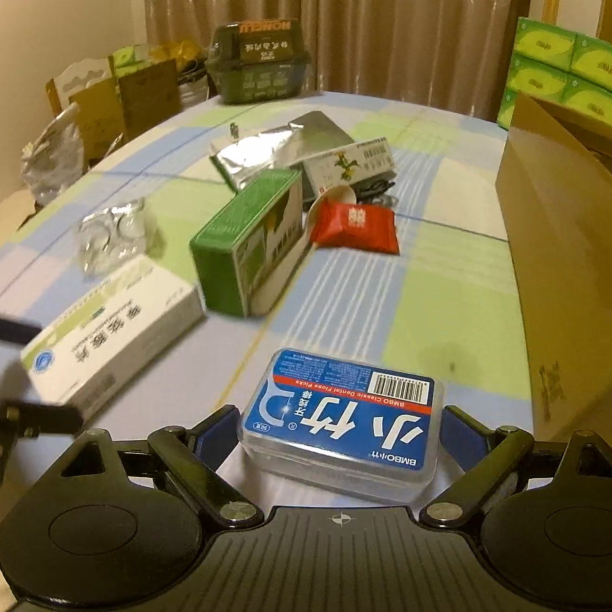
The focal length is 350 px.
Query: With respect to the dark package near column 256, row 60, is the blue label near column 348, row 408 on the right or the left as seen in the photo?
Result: right
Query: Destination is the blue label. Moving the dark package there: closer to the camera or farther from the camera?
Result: closer
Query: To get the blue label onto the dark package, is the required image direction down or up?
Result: up
